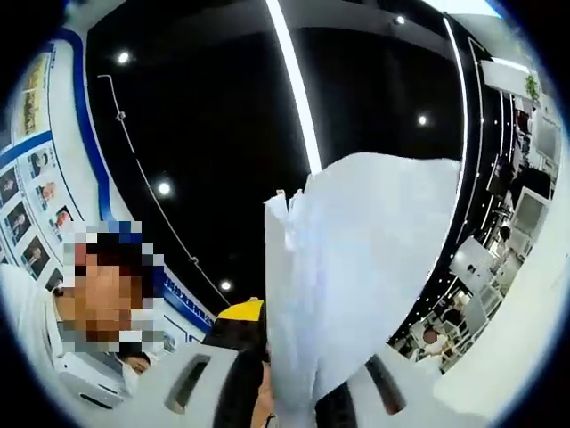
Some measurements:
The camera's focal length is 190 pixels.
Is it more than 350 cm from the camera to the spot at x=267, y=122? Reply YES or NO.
NO
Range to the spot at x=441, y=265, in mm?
3710
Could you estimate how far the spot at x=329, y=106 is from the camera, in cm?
186.6
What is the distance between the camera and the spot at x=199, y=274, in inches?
96.5
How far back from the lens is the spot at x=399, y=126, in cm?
213.4
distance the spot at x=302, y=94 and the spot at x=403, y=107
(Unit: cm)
175.4
